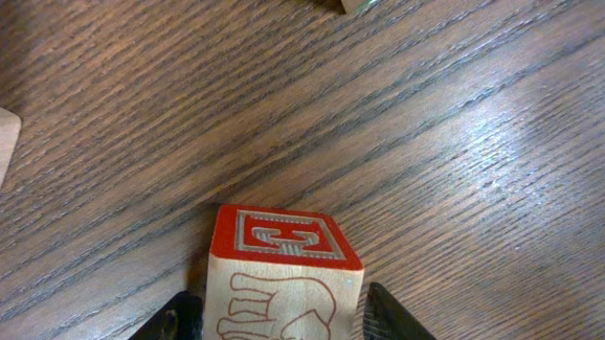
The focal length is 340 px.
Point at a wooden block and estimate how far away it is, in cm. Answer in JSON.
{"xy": [285, 268], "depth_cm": 6.7}
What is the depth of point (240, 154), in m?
0.089
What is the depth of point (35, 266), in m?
0.094
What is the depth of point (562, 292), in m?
0.106
